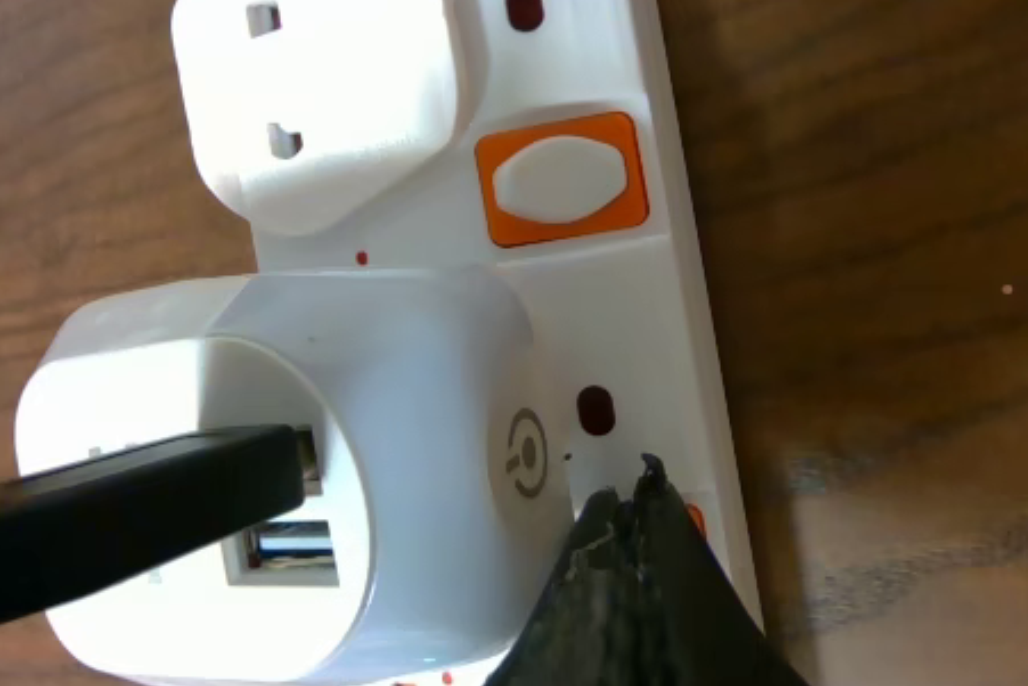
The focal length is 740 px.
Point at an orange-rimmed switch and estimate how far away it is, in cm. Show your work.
Pixel: (564, 183)
Opposite edges: (484, 193), (641, 166)
Size in the image = sqrt((641 - 484)^2 + (193 - 166)^2) = 159 px
Actual size ≈ 2.2 cm
Distance = focal length * actual size / size in the image = 740 * 2.2 / 159 = 10.2 cm
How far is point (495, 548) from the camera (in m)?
0.074
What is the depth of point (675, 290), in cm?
10.1
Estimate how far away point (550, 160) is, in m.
0.100
